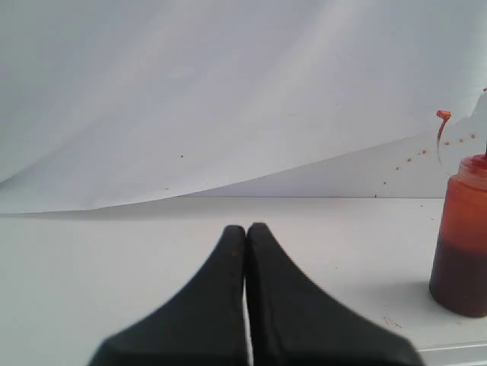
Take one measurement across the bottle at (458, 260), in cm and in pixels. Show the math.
Physical span ≈ 15.8 cm
Endpoints: (458, 171), (458, 313)
Apparent span = 313 − 171 = 142 px
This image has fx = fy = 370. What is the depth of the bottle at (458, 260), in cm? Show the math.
Distance = focal length × physical span / apparent span = 370 × 15.8 / 142 = 41.2 cm
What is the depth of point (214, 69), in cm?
58.4
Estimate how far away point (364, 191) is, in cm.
71.6
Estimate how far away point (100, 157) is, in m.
0.649
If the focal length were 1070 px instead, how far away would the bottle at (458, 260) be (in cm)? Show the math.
Distance = focal length × physical span / apparent span = 1070 × 15.8 / 142 = 119.1 cm
